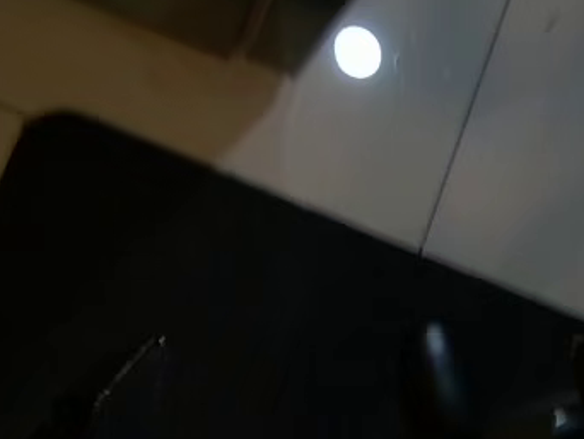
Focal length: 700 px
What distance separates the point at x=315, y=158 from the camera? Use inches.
26.1 inches.
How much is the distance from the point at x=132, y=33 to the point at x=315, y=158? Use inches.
7.8 inches.
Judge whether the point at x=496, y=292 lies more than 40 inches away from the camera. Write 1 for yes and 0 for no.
0
